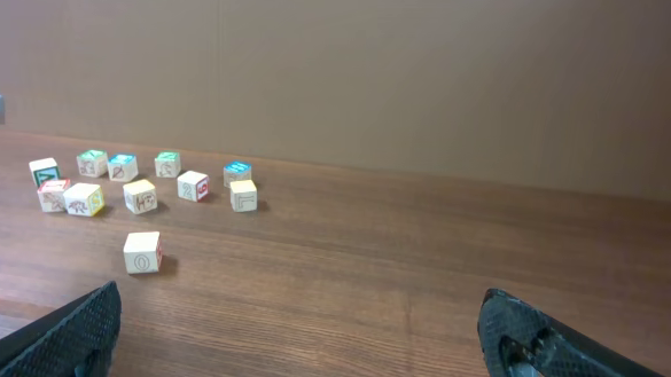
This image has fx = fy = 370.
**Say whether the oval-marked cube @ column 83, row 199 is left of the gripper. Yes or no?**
Yes.

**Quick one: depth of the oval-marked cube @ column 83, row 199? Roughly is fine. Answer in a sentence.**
That's 45 cm.

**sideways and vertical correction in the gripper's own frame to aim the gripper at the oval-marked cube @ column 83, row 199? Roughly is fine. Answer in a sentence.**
It's 26 cm to the left and 15 cm down in the gripper's frame.

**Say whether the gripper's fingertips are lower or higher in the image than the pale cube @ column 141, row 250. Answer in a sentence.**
The gripper's fingertips are lower in the image.

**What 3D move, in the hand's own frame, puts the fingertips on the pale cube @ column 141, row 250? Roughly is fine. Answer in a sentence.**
Using the gripper's own axes, the move from the fingertips to the pale cube @ column 141, row 250 is 16 cm to the left, 15 cm down and 22 cm forward.

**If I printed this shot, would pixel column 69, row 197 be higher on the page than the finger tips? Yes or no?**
Yes.

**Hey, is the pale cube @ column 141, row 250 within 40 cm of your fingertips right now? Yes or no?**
Yes.

